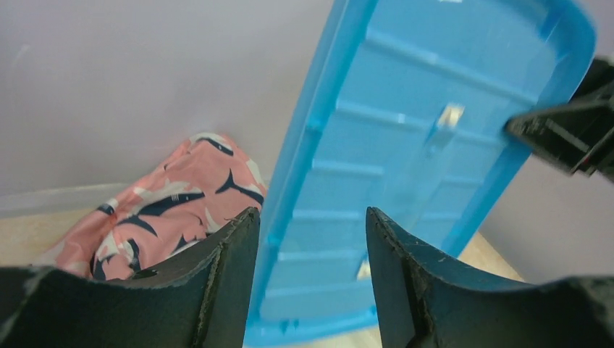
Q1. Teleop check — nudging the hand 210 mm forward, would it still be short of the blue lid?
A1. No

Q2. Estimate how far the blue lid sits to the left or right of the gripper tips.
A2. To be in line with the blue lid, the fingertips should slide 75 mm right.

